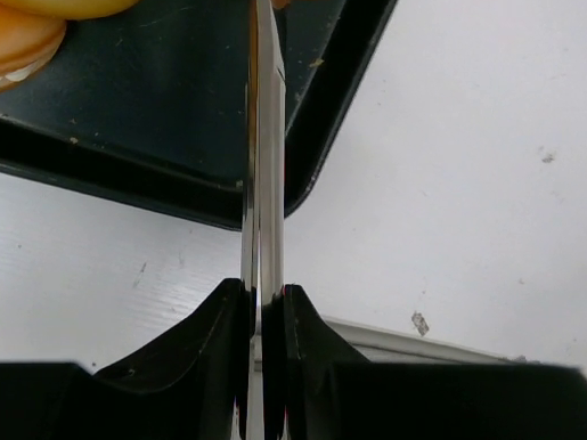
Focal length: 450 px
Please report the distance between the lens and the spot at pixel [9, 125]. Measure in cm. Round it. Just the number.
19
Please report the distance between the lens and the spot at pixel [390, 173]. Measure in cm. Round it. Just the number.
30
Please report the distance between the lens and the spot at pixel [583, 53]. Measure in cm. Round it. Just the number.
33
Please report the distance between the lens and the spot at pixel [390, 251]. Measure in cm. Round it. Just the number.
33
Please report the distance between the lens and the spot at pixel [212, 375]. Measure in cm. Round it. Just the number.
7
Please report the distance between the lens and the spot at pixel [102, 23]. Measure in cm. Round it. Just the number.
19
